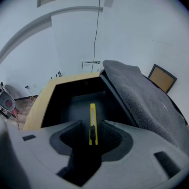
z offset the point at column 50, row 69 from the point at column 94, row 94:
593 mm.
distance from camera to the point at column 132, row 98:
63 mm.
camera-to-point at column 65, row 57 distance:
648 mm.
